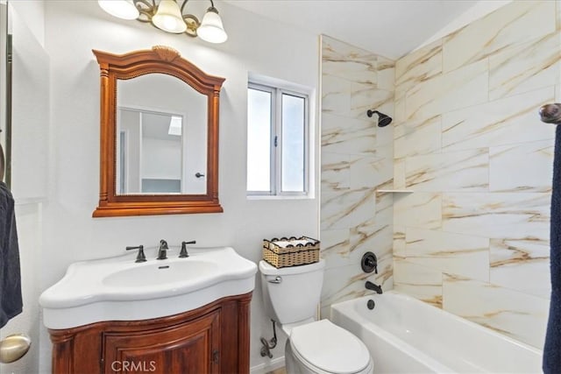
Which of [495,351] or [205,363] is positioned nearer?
[205,363]

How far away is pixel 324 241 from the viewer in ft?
6.57

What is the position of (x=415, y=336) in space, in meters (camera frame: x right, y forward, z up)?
(1.02, 2.03, -1.13)

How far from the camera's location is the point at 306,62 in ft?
6.41

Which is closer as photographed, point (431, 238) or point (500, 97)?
point (500, 97)

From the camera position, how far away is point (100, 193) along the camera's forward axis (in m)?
1.34

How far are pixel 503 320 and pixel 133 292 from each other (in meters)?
2.08

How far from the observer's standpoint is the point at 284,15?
71.1 inches

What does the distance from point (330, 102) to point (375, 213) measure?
0.98 metres

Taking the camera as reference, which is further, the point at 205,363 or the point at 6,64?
the point at 205,363

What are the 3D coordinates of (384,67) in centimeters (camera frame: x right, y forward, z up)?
(89, 230, 102)

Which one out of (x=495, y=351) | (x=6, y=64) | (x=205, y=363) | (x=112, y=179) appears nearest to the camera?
(x=6, y=64)

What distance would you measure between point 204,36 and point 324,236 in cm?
150

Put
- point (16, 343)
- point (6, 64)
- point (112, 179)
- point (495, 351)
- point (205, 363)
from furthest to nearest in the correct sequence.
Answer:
1. point (495, 351)
2. point (112, 179)
3. point (205, 363)
4. point (6, 64)
5. point (16, 343)

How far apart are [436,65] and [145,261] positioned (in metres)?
2.40

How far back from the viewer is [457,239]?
1.91 meters

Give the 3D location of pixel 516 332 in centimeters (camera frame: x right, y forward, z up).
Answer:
(141, 161, -87)

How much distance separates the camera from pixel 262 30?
70.4 inches

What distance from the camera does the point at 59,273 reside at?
1.27 meters

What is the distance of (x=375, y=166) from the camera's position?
2.26 m

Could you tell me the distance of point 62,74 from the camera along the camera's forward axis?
1271mm

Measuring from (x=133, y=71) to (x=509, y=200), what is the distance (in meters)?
2.30

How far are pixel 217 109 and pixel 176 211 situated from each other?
0.65m
